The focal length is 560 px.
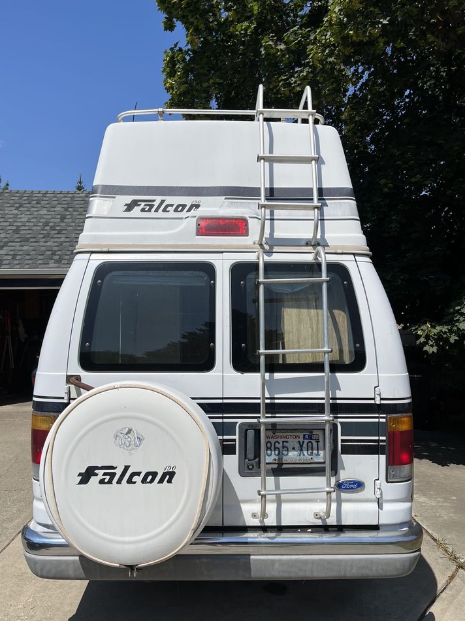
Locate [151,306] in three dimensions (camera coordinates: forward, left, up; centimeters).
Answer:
(329, 48, 2)

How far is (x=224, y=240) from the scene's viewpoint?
3.34 meters

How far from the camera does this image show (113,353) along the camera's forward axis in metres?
3.20

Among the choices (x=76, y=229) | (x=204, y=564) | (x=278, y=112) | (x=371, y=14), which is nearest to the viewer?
(x=204, y=564)

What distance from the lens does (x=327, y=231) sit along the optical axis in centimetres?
340

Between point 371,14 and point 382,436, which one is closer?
point 382,436

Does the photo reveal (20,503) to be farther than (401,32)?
No

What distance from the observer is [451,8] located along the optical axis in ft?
21.2

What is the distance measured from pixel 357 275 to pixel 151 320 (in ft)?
4.09

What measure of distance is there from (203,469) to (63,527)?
75 centimetres

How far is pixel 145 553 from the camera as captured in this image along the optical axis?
9.05ft

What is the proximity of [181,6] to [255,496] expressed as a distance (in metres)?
8.27

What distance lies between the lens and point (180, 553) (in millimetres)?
2912

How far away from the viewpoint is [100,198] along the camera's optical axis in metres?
3.40

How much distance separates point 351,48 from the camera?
7.03 metres

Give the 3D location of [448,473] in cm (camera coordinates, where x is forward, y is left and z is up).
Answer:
(690, -266, -201)

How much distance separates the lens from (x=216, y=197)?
344 centimetres

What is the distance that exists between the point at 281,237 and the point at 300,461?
4.29 feet

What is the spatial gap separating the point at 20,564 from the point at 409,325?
5.51 meters

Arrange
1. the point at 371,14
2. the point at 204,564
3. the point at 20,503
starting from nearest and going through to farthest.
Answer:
the point at 204,564, the point at 20,503, the point at 371,14

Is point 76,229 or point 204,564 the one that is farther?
point 76,229

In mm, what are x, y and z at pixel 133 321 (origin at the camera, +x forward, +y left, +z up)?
(3262, 578, -67)

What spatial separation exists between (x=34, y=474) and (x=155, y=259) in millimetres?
1422
